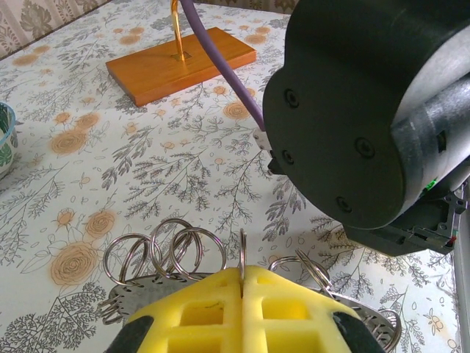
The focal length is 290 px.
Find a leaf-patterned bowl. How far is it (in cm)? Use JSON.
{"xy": [9, 140], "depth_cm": 29.0}
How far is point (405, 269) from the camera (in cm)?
24.0
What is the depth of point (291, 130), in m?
0.097
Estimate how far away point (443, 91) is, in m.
0.065
